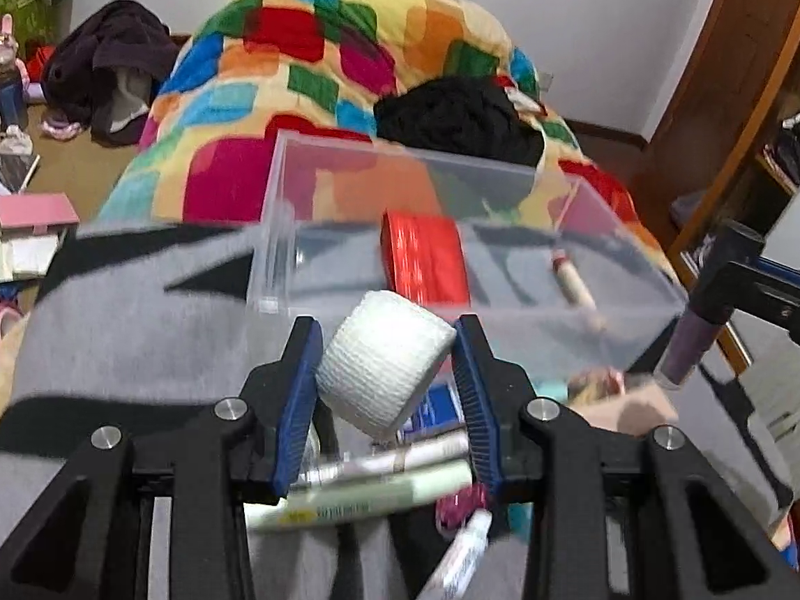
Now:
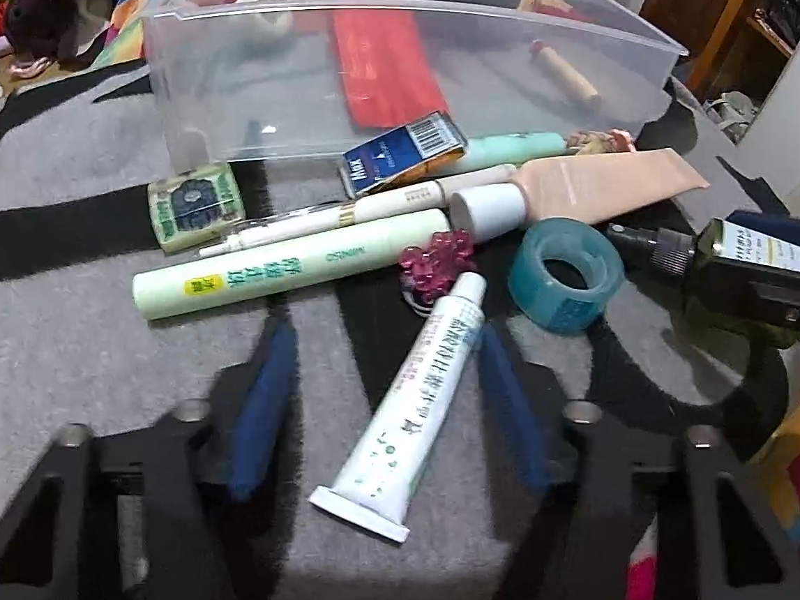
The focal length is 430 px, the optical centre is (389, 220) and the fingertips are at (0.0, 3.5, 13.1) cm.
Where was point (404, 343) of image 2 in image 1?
[433, 560]
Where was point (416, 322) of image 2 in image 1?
[442, 545]
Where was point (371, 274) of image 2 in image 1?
[414, 509]
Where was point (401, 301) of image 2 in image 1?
[433, 529]
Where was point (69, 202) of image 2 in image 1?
[155, 404]
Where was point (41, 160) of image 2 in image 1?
[115, 345]
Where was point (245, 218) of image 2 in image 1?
[320, 452]
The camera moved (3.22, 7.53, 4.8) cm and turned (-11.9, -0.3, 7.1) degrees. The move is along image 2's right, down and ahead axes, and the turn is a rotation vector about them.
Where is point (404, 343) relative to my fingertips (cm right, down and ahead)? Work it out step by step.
In image 1: (433, 560)
Lens distortion: too large to triangulate
Estimated depth: about 12.9 cm
Right of the camera = (x - centre x) * depth / focal length = (404 - 389) * 12.9 / 430 = 0.5 cm
Down from the camera = (y - centre y) * depth / focal length = (343 - 220) * 12.9 / 430 = 3.7 cm
From the fingertips = (right, down, depth) - fingertips = (0.5, 3.7, 12.9) - (0.0, 3.5, 13.1) = (0.5, 0.2, -0.2) cm
Is that point where the fingertips would close? yes
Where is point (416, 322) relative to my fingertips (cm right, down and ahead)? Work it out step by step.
In image 1: (442, 545)
Lens distortion: too large to triangulate
Estimated depth: about 13.5 cm
Right of the camera = (x - centre x) * depth / focal length = (416 - 389) * 13.5 / 430 = 0.8 cm
Down from the camera = (y - centre y) * depth / focal length = (322 - 220) * 13.5 / 430 = 3.2 cm
From the fingertips = (right, down, depth) - fingertips = (0.8, 3.2, 13.5) - (0.0, 3.5, 13.1) = (0.8, -0.3, 0.4) cm
Is that point where the fingertips would close? yes
